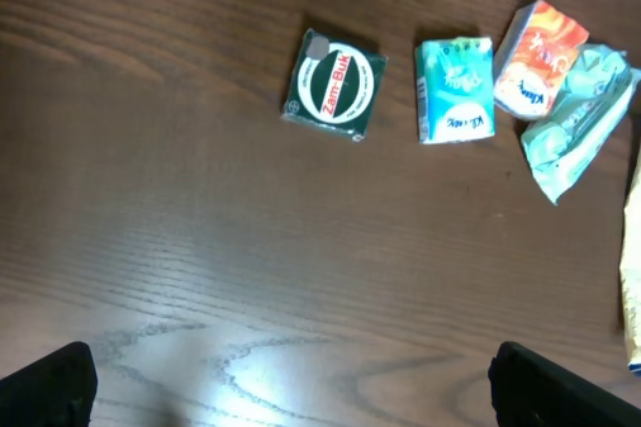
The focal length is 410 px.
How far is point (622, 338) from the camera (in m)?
0.382
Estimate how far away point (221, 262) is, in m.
0.327
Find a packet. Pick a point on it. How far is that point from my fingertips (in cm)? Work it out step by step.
Where the fingertips would meet: pixel (284, 367), depth ~ 9.5 cm
Packet: pixel (454, 61), depth ~ 29.8 cm
Forward = object depth - fingertip depth = 29.8 - 9.5 = 20.3 cm
Right of the fingertips ~ 12.1 cm
Down from the fingertips ~ -15.0 cm
Distance = sqrt(forward**2 + right**2 + down**2) = sqrt(20.3**2 + 12.1**2 + (-15.0)**2) = 28.0 cm
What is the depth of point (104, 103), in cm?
30.0
